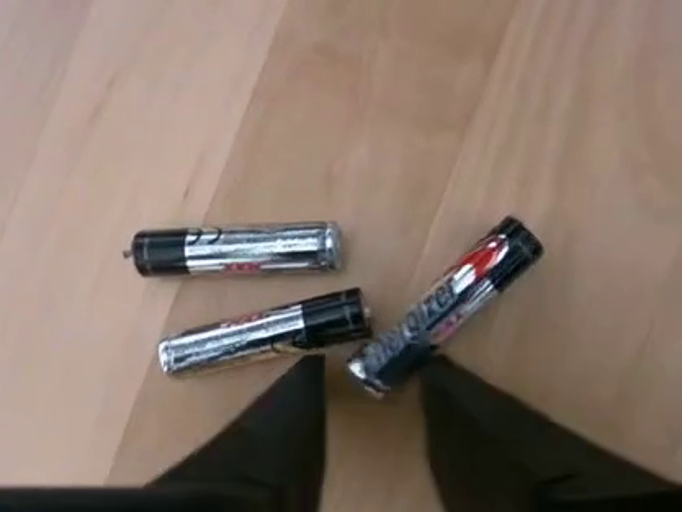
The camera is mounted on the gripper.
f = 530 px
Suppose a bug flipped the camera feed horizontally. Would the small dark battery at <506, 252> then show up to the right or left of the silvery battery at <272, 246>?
left
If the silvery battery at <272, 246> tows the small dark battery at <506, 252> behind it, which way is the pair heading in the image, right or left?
left
